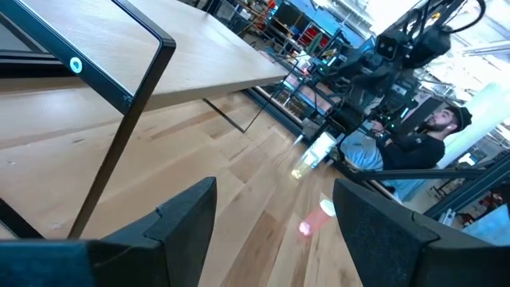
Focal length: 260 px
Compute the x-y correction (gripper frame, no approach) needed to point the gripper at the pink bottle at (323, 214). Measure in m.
right by 0.084 and down by 0.162
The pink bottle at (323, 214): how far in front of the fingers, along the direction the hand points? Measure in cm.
21.8
